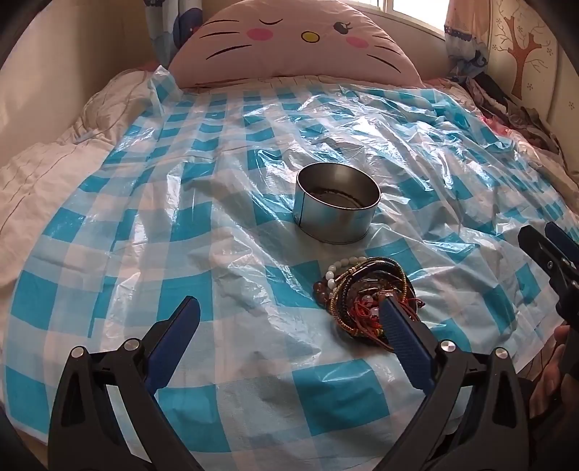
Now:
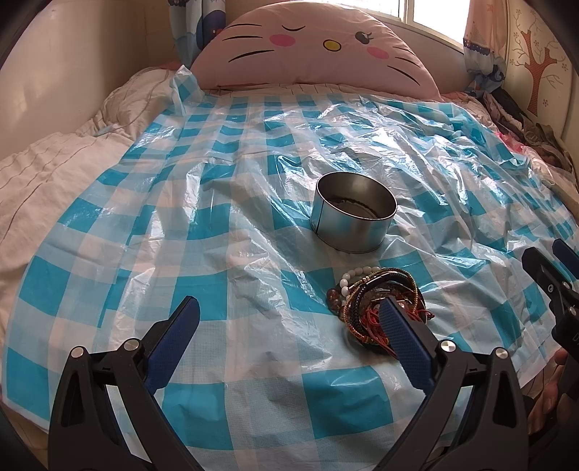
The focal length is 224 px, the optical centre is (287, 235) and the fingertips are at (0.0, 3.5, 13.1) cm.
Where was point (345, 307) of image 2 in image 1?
[332, 300]
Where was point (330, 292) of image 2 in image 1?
[316, 286]
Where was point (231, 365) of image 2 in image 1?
[220, 365]
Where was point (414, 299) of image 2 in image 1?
[403, 287]
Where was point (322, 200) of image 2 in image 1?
[303, 193]
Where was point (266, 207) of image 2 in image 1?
[247, 202]
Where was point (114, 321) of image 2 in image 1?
[103, 330]
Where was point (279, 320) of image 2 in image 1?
[265, 317]
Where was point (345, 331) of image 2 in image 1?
[334, 324]
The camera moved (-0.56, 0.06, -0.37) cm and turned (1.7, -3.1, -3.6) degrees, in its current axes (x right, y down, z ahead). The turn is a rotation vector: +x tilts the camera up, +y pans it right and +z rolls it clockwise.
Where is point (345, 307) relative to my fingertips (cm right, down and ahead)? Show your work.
Match in image 1: (332, 300)
Lens distortion: small
Corrected for the turn = (332, 300) rotated by (-1.7, 3.1, 3.6) degrees = (341, 311)
Disparity in x = 341 − 345 = -4 px, too small to triangulate
Depth ≈ 16.9 cm
Right of the camera ≈ 4.6 cm
Down from the camera ≈ 5.8 cm
Offset = (right, down, depth) − fingertips = (4.6, 5.8, 16.9) − (0.0, 3.5, 13.1) = (4.6, 2.3, 3.8) cm
Would the fingertips close on that exact spot? no
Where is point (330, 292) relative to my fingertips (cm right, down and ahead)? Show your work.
Match in image 1: (316, 286)
Lens distortion: small
Corrected for the turn = (316, 286) rotated by (-1.7, 3.1, 3.6) degrees = (325, 296)
Disparity in x = 325 − 330 = -5 px, too small to triangulate
Depth ≈ 20.2 cm
Right of the camera ≈ 4.0 cm
Down from the camera ≈ 5.3 cm
Offset = (right, down, depth) − fingertips = (4.0, 5.3, 20.2) − (0.0, 3.5, 13.1) = (4.0, 1.8, 7.1) cm
Would the fingertips close on that exact spot? no
